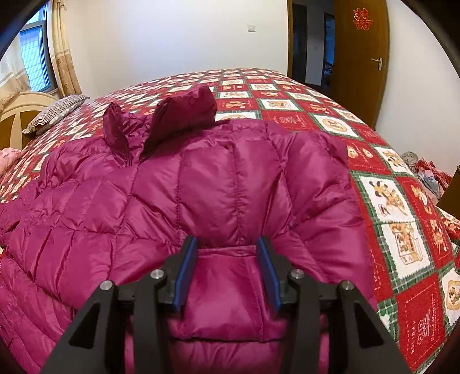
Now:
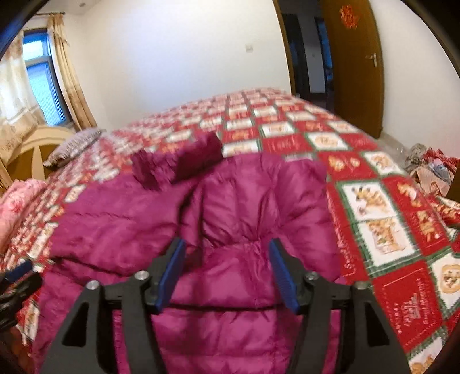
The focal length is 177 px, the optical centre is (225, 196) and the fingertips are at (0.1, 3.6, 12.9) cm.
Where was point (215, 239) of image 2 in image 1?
[199, 236]
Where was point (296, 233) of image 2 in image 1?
[317, 237]
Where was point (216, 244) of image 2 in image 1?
[199, 243]
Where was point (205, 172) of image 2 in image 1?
[191, 135]
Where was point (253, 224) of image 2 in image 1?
[256, 220]
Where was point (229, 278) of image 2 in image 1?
[223, 297]
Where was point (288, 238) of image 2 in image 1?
[305, 243]
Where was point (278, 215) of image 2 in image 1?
[290, 208]
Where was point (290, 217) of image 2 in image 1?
[308, 214]
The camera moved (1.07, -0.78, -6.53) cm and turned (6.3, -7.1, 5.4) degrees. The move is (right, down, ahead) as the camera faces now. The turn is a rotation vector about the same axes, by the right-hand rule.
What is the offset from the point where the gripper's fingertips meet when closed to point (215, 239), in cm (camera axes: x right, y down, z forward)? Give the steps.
Match in image 1: (199, 236)
Lens distortion: too large to triangulate
Depth by eye: about 17.6 cm
Right of the camera: about -1.0 cm
Down from the camera: about 4.5 cm
From the fingertips = (right, down, depth) - fingertips = (-1.0, 4.5, 17.6) - (0.1, 3.6, 12.9) = (-1.1, 0.9, 4.7) cm
Between the fingers? no
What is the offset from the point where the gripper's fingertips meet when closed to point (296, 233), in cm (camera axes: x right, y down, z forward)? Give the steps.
Match in image 1: (317, 237)
Lens distortion: too large to triangulate
Depth by eye: about 14.4 cm
Right of the camera: about 6.3 cm
Down from the camera: about 3.3 cm
From the fingertips = (right, down, depth) - fingertips = (6.3, 3.3, 14.4) - (0.1, 3.6, 12.9) = (6.2, -0.3, 1.5) cm
Between the fingers? no
